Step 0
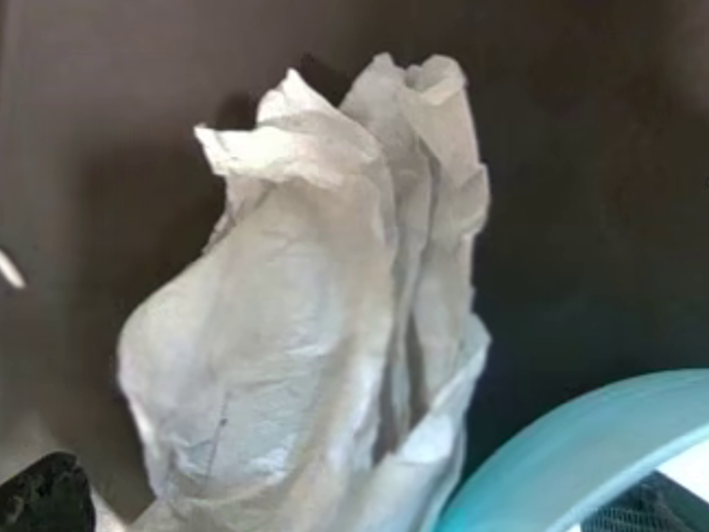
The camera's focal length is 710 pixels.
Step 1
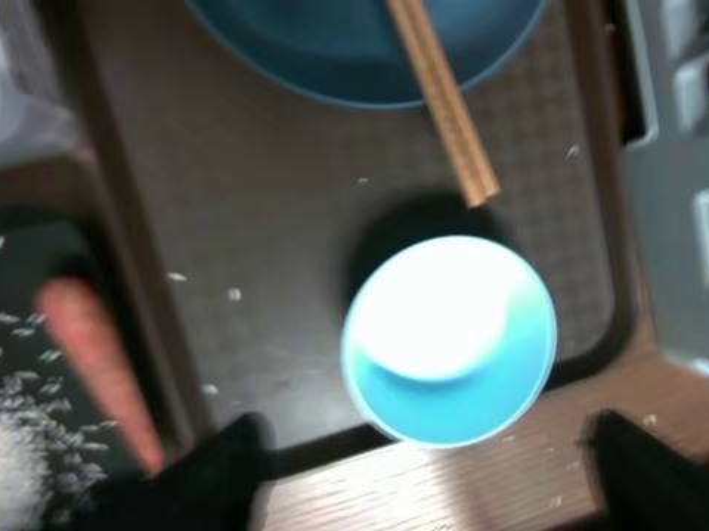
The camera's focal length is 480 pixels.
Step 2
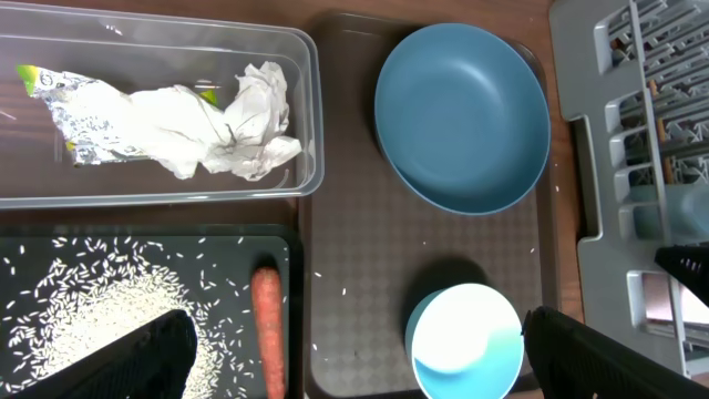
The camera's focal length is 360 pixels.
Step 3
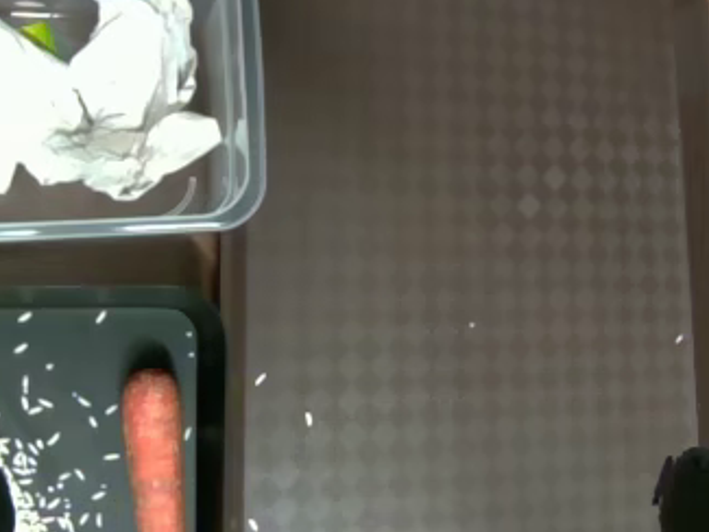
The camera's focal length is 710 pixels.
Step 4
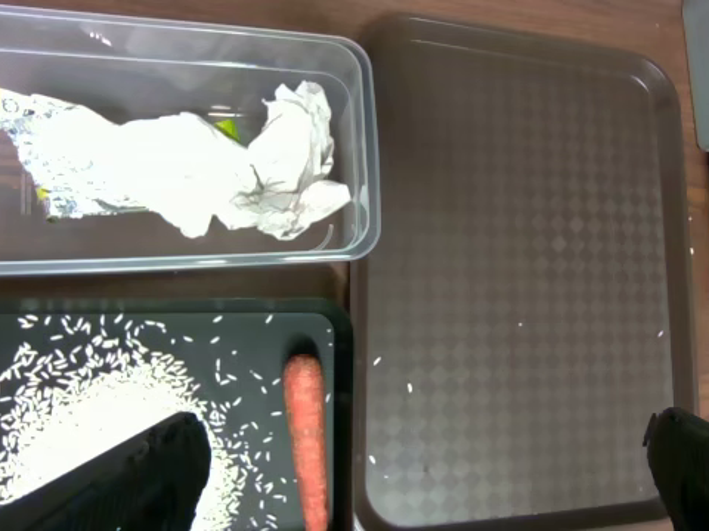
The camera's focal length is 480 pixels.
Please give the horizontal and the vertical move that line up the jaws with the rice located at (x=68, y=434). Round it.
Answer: Left 23 cm, down 16 cm
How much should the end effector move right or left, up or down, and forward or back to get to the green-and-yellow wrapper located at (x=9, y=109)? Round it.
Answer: Left 23 cm, up 3 cm, forward 21 cm
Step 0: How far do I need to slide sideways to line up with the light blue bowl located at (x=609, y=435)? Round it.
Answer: Right 4 cm
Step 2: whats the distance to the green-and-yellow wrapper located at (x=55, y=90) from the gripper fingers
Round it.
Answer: 32 cm
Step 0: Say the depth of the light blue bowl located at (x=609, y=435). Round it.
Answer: 10 cm
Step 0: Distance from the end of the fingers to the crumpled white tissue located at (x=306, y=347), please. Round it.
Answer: 2 cm
